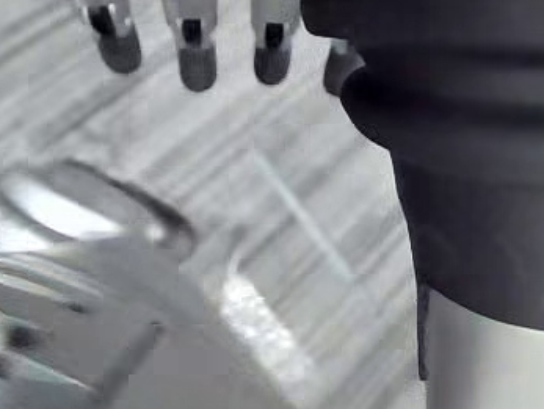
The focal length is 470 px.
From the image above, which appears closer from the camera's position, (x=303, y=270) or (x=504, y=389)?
(x=504, y=389)

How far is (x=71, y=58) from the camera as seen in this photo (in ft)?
1.76

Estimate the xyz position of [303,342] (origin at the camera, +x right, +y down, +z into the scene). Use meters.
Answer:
(0.042, 0.190, 0.678)

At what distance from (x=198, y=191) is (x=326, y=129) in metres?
0.21

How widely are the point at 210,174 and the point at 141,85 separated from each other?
143 mm

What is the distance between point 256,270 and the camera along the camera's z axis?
2.121 ft

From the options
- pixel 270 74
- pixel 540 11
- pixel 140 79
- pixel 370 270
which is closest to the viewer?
pixel 540 11

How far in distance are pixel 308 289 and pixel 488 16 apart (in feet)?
2.13

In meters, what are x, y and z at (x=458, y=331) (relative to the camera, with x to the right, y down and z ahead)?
(0.026, 0.018, 0.070)

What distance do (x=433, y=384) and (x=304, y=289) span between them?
1.978 ft

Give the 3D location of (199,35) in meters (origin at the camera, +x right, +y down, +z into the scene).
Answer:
(-0.030, -0.070, 0.188)

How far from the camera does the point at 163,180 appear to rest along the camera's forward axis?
58.9 centimetres

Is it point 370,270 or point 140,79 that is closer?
point 140,79

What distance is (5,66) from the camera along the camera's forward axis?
50.6 centimetres

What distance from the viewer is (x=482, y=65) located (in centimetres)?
4.8

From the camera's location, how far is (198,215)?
0.61 m

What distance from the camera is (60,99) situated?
0.53 metres

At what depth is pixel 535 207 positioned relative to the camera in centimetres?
5.4

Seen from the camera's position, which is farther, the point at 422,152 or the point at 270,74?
the point at 270,74

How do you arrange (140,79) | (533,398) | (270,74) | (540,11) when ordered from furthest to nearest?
(140,79), (270,74), (533,398), (540,11)

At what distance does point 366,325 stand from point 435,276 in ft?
2.24

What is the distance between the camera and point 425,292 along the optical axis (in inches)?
2.91

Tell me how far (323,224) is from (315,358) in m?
0.18
